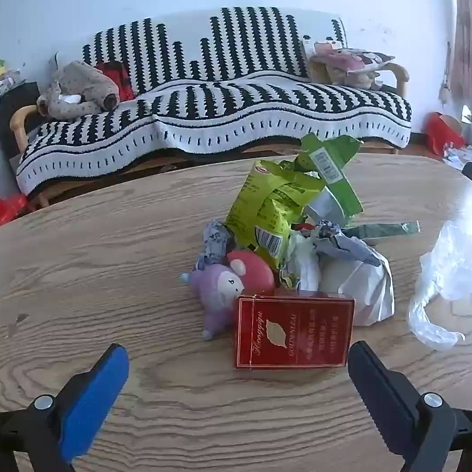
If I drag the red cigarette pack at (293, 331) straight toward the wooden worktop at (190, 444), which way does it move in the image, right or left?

left

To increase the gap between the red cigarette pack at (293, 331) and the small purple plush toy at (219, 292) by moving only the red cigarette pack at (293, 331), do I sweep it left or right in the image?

right

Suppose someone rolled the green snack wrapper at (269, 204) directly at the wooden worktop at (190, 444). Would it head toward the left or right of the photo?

left

